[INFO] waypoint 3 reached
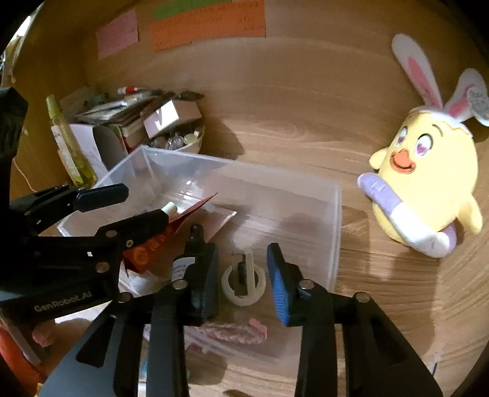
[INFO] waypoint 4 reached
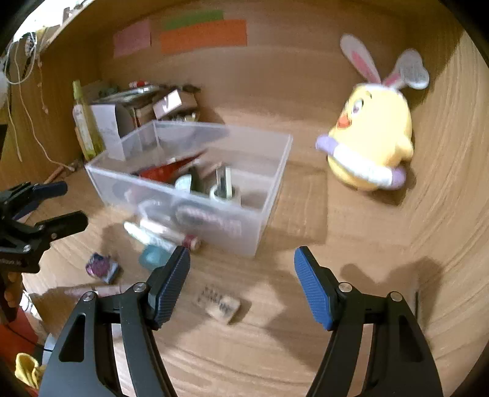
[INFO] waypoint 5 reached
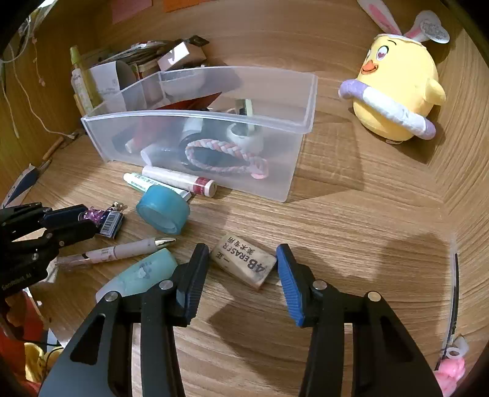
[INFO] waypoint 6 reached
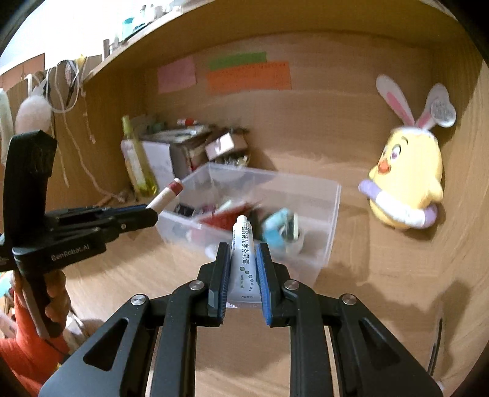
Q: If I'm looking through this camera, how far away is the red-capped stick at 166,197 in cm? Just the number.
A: 19
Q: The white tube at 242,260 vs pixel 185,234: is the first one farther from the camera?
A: no
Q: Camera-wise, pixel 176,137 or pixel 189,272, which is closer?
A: pixel 189,272
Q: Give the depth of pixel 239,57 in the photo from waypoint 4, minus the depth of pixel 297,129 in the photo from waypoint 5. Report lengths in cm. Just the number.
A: 20
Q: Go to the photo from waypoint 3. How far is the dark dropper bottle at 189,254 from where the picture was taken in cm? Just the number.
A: 16
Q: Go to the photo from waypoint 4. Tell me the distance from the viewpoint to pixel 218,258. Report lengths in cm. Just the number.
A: 19
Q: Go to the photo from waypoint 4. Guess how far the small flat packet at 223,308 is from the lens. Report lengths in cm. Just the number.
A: 14
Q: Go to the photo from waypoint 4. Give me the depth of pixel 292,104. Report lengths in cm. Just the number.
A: 34
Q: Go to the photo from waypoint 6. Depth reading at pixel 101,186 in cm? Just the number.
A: 44
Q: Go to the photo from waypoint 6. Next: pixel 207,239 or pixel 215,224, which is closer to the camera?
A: pixel 207,239
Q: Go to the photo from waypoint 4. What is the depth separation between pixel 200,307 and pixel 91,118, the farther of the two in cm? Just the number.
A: 14
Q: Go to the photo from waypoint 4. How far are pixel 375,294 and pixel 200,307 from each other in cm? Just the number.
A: 18
